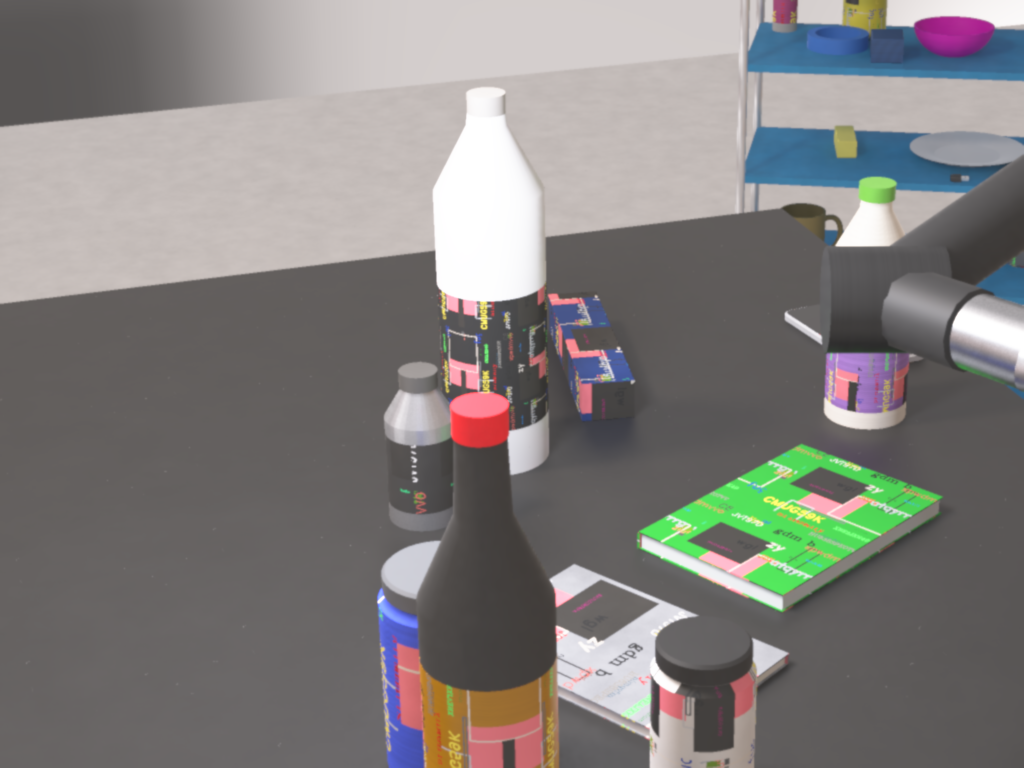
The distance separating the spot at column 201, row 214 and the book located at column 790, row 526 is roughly 358cm.
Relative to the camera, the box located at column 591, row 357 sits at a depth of 170cm.
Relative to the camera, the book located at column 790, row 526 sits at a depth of 146cm.
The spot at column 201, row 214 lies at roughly 485cm from the camera.
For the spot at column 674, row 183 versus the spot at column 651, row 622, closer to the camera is the spot at column 651, row 622.
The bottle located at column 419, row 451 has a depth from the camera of 146cm.
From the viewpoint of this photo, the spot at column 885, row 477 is 152cm away.
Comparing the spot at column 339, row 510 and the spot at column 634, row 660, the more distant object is the spot at column 339, row 510.
